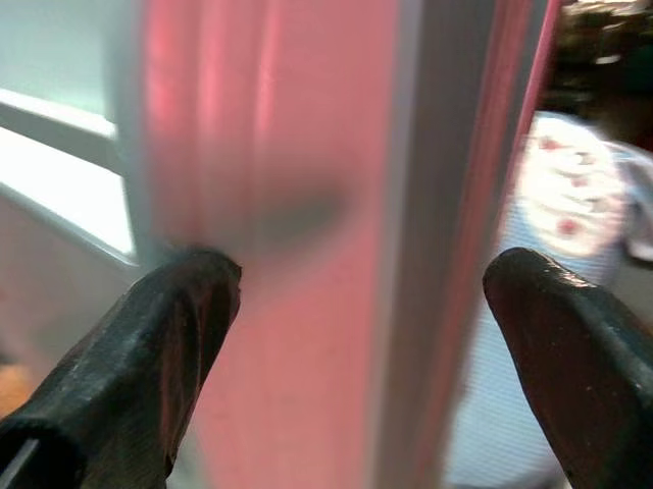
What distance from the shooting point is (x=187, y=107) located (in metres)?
0.093

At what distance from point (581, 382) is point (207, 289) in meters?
0.070

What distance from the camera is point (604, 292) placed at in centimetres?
7.3

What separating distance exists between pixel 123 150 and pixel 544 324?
99 millimetres

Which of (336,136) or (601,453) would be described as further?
(336,136)

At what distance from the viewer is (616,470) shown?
0.063m

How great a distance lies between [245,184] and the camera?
103 millimetres

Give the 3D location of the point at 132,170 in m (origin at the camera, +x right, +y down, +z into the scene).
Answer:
(-0.047, -0.017, 0.098)

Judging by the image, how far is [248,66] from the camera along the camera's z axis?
9.4cm

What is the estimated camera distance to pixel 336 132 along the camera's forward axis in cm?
11.0

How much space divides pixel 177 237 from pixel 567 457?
0.312 feet

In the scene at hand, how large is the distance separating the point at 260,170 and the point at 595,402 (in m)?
0.083

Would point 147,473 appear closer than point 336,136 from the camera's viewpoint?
Yes

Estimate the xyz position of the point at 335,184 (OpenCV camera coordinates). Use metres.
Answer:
(0.002, -0.015, 0.114)

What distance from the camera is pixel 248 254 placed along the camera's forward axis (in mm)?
110

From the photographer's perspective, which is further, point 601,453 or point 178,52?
point 178,52

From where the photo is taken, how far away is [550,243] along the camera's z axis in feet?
1.433

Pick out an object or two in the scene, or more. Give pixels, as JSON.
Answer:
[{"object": "patterned panel", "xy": [571, 194]}]
